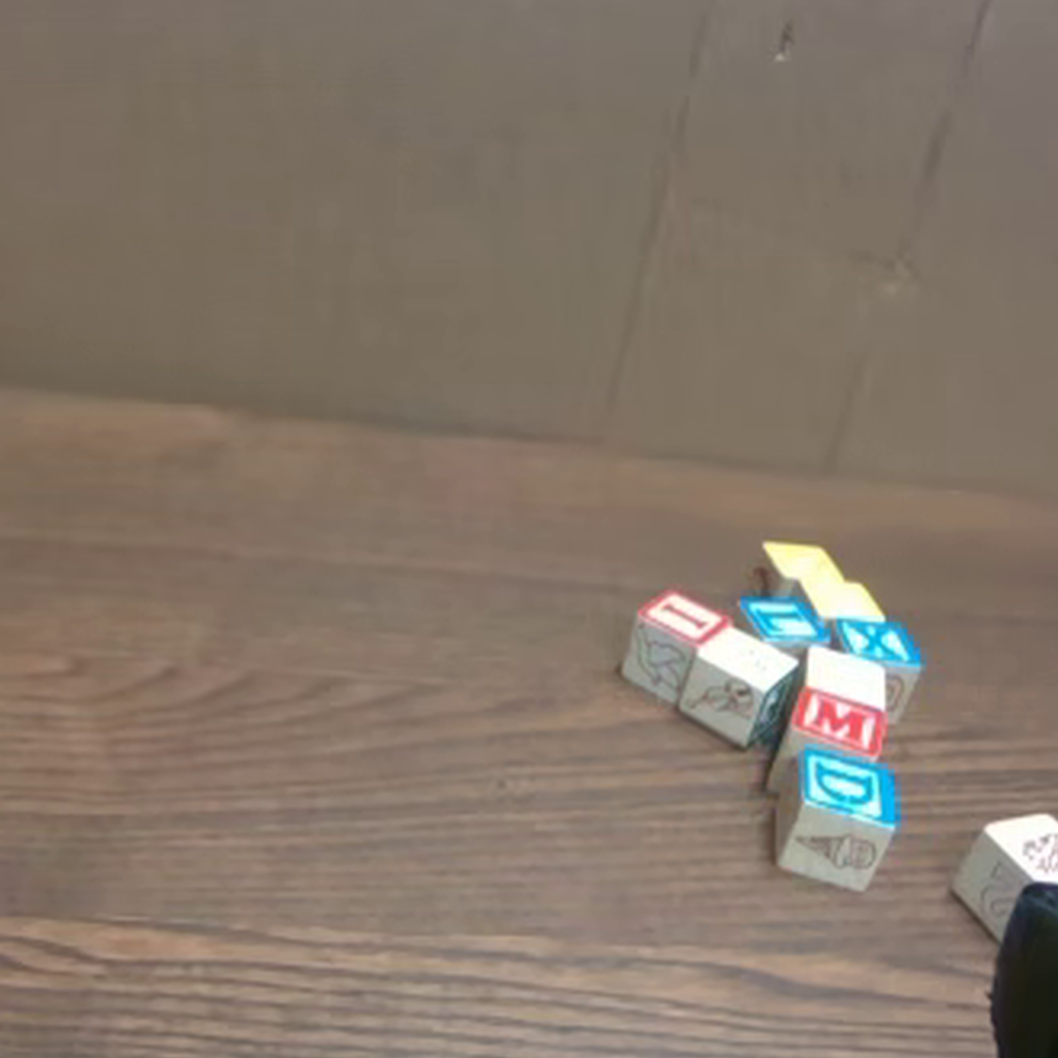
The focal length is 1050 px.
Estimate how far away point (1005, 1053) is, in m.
0.087
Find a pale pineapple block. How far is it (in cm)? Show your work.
Location: (678, 623)
Endpoints: (642, 688), (695, 600)
Apparent size = sqrt((695 - 642)^2 + (688 - 600)^2) = 103 px
Real size: about 4.1 cm
Distance = focal length * real size / apparent size = 1050 * 4.1 / 103 = 41.8 cm
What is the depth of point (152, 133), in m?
0.543
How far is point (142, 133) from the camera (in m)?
0.543
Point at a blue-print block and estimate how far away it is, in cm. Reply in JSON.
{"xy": [787, 623], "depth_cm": 42.0}
